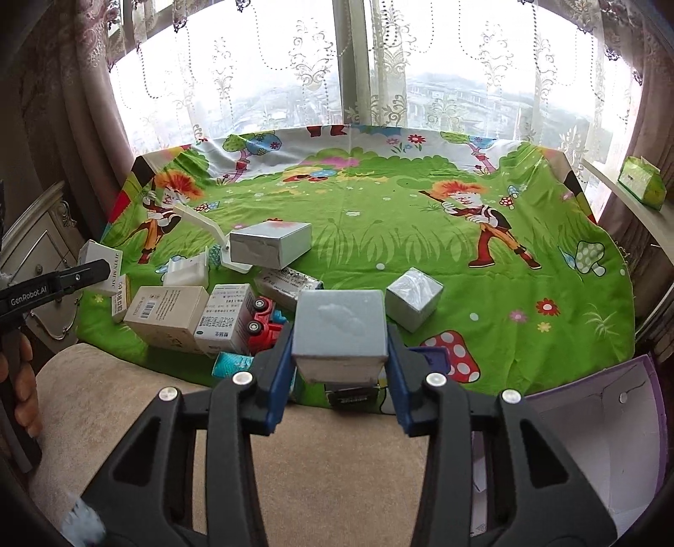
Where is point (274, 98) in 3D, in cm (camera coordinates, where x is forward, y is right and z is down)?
(58.4, -17.9, -44.2)

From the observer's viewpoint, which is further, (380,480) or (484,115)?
(484,115)

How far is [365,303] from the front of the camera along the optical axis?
114 mm

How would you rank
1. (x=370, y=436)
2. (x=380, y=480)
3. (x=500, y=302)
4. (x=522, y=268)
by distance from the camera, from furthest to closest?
(x=522, y=268) > (x=500, y=302) > (x=370, y=436) > (x=380, y=480)

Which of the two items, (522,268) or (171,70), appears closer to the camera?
(522,268)

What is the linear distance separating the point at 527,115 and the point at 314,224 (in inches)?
23.56

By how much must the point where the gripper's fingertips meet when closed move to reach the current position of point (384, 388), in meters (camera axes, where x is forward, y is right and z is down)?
(0.067, 0.035, 0.070)

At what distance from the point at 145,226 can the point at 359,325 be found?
0.471 m

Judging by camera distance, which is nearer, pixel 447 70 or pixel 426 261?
pixel 426 261

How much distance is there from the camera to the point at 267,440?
0.126m

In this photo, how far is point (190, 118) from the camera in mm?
594

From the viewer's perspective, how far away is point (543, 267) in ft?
0.916

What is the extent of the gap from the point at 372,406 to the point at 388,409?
0.045 ft

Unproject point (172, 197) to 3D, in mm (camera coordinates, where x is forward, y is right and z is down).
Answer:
(469, -369, -141)

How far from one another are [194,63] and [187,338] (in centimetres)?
74.3

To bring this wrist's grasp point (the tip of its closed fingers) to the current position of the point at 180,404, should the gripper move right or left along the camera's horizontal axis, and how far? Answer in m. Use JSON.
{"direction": "left", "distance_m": 0.051}

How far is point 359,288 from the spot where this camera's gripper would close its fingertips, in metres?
0.155

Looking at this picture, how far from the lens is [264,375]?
80 mm

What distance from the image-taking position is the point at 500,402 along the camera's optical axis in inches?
2.40

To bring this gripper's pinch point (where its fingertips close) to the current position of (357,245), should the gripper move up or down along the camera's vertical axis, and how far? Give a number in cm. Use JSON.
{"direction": "up", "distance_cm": 5.8}

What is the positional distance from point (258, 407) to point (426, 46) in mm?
727

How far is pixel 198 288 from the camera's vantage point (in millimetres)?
223

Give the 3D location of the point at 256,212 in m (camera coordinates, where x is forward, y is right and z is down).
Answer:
(0.428, -0.146, -0.086)

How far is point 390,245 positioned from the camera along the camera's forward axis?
333mm

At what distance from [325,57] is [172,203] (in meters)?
0.518

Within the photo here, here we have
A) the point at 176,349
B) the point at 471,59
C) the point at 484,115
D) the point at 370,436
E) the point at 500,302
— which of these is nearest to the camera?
the point at 370,436

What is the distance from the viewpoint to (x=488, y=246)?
0.320m
